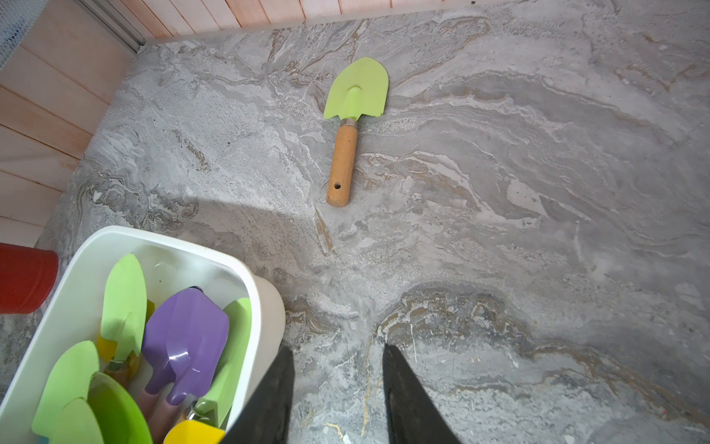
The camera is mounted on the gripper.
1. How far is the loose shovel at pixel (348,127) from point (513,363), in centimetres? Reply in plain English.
It's about 23.7 cm.
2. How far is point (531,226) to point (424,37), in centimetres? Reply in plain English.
Just about 23.1 cm.
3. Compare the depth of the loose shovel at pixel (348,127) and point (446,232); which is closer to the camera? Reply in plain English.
Should be point (446,232).
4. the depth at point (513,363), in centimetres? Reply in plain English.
It's 18.4 cm away.
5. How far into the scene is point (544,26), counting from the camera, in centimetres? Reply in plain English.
Somewhere near 25.1 cm.
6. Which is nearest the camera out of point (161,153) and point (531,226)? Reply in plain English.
Point (531,226), I think.
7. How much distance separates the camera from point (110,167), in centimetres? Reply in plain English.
Roughly 41.3 cm.
